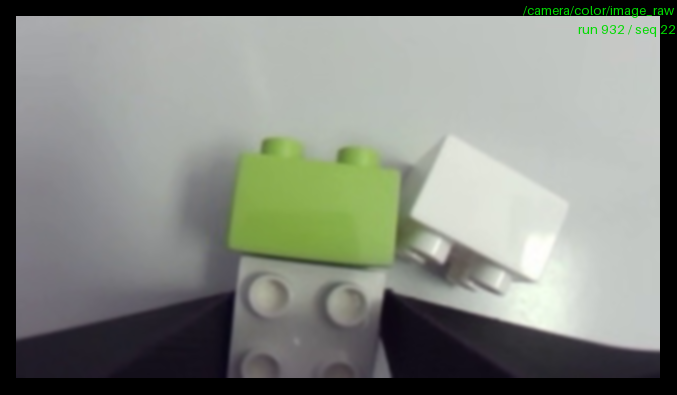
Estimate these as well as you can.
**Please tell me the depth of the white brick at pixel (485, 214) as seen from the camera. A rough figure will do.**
9 centimetres.

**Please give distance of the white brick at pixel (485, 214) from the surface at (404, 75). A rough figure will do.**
5 centimetres.

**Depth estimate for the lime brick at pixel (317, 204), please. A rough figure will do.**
9 centimetres.

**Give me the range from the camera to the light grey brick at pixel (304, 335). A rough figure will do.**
11 centimetres.

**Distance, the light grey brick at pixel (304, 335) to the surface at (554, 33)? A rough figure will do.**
12 centimetres.

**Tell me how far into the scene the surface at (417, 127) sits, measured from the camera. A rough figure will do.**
13 centimetres.

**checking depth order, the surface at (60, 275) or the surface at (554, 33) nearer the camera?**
The surface at (60, 275).

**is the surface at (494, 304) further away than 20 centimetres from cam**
No.

